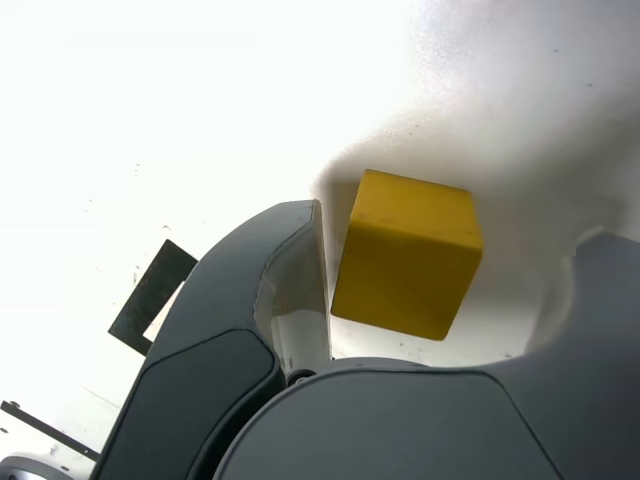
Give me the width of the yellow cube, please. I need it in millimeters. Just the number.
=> 40
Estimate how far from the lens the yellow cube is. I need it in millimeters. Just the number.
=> 118
